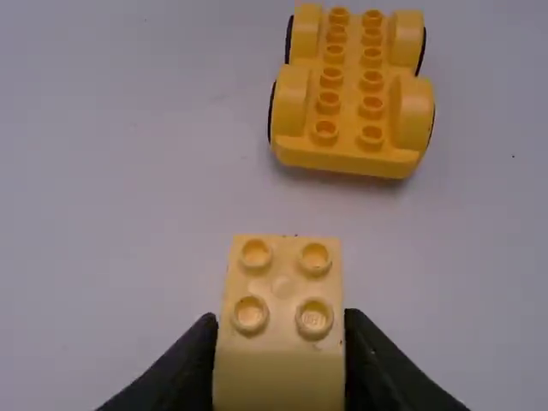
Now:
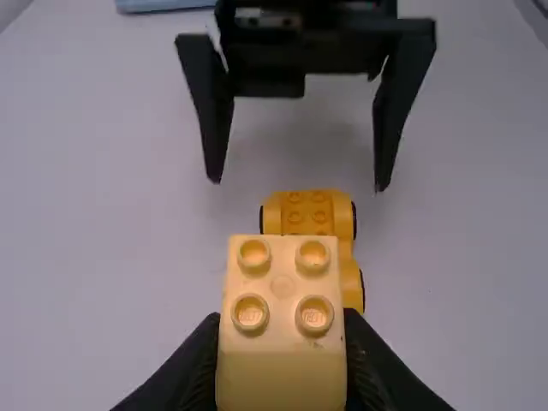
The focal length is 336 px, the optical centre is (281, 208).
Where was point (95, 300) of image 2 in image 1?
[41, 107]
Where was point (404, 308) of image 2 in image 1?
[476, 172]
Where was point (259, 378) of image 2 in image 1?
moved
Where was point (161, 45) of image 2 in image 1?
out of view
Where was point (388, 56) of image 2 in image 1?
out of view
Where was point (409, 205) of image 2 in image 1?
[488, 66]
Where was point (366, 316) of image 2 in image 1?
[419, 172]
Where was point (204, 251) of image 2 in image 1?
[202, 76]
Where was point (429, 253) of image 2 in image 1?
[514, 118]
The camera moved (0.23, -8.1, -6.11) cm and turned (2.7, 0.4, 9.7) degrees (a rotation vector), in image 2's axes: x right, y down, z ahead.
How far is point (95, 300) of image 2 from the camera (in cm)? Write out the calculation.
Same point in image 1: (41, 107)
Lens distortion: small
With the camera's turn undone = (41, 107) rotated by (-2.7, -0.4, -9.7) degrees = (28, 165)
Parallax in y = 165 - 300 = -135 px
Pixels from centre = 165 - 208 = -43 px
Depth = (focal length * move down - pixels from centre * move ahead) / parallax = (336 * (-8.1) - (-43) * (-6.11)) / (-135) = (-2721.6 - 262.73) / (-135) = -2984.33 / (-135) = 22.1 cm
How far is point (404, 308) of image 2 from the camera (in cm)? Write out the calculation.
Same point in image 1: (476, 172)
Lens distortion: small
With the camera's turn undone = (476, 172) rotated by (-2.7, -0.4, -9.7) degrees = (464, 156)
Parallax in y = 156 - 308 = -152 px
Pixels from centre = 156 - 208 = -52 px
Depth = (focal length * move down - pixels from centre * move ahead) / parallax = (336 * (-8.1) - (-52) * (-6.11)) / (-152) = (-2721.6 - 317.72) / (-152) = -3039.32 / (-152) = 20.0 cm
